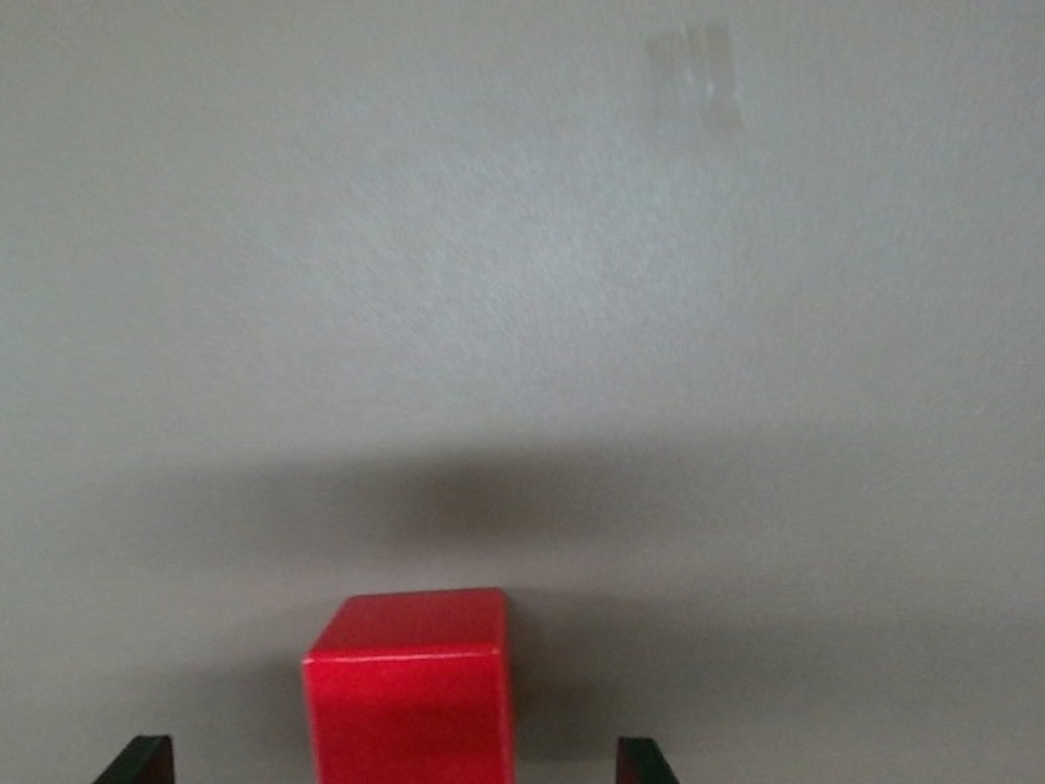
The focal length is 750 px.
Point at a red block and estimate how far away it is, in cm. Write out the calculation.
Position in the image: (406, 671)
Endpoints: (310, 718), (508, 707)
Apparent size = sqrt((508 - 310)^2 + (718 - 707)^2) = 198 px
True size: about 4.7 cm
Depth = focal length * true size / apparent size = 750 * 4.7 / 198 = 17.8 cm
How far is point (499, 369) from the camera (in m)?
0.22
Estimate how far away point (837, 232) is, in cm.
20.9
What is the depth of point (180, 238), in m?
0.22
